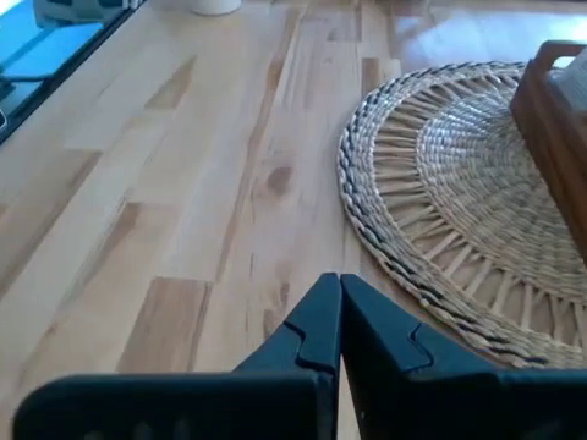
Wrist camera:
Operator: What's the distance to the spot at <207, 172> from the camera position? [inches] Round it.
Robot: 13 inches
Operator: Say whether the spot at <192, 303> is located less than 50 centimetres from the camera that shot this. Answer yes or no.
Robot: Yes
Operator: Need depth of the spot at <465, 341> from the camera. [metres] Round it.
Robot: 0.22 metres
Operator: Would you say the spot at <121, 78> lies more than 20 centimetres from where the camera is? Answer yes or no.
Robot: Yes
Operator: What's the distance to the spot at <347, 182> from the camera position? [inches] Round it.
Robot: 12 inches
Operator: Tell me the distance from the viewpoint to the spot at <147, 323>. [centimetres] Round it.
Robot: 24 centimetres
